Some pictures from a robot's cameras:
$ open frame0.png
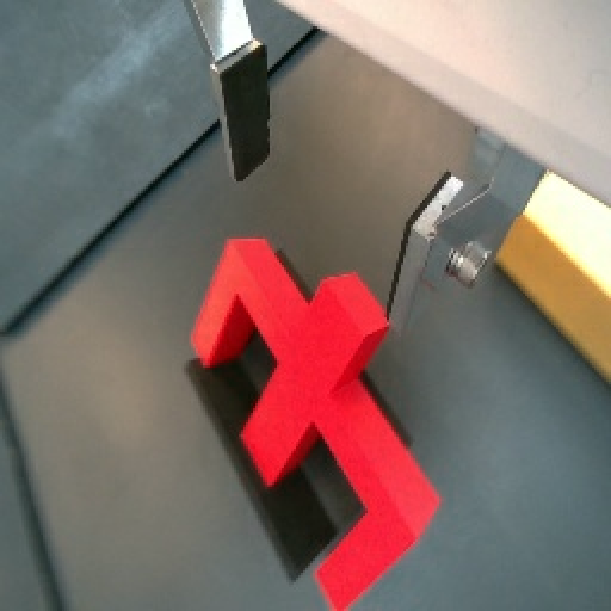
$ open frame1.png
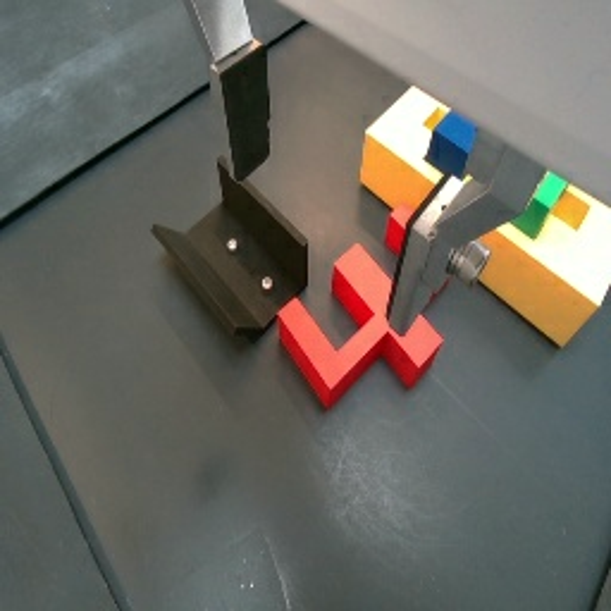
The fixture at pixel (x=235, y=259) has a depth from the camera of 363mm.
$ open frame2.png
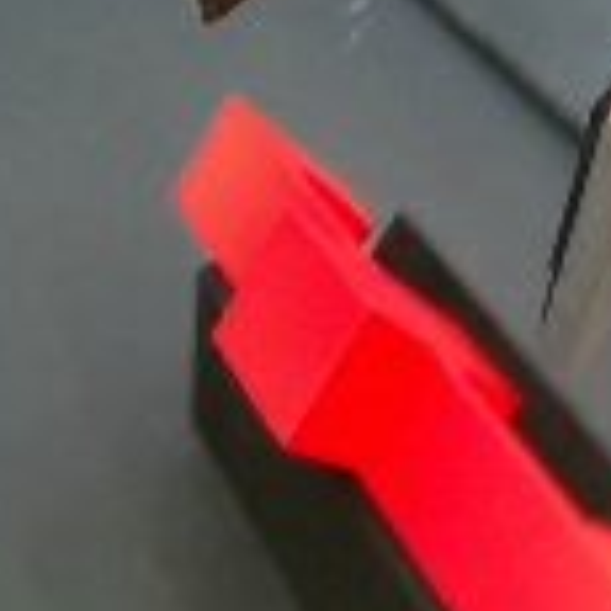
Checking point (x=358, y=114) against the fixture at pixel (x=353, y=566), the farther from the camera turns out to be point (x=358, y=114).
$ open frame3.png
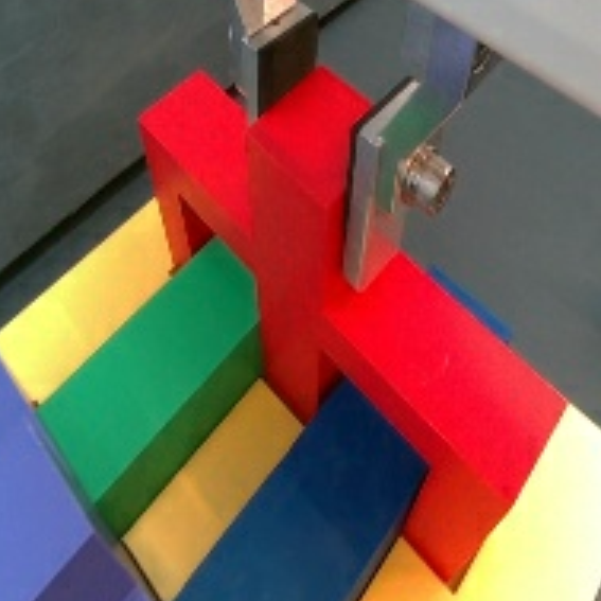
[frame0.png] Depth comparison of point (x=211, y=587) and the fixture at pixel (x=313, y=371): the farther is point (x=211, y=587).
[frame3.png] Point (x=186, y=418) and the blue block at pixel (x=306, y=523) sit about 54mm from each other.
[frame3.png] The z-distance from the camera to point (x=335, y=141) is 132mm.
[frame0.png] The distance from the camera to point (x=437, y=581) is 220mm.
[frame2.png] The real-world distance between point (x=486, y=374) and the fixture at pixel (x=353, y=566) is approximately 63mm.
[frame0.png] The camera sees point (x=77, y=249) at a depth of 322mm.
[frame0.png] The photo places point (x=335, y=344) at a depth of 181mm.
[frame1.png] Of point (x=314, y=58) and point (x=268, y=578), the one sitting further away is point (x=314, y=58).
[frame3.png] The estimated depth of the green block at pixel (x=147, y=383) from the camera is 176mm.
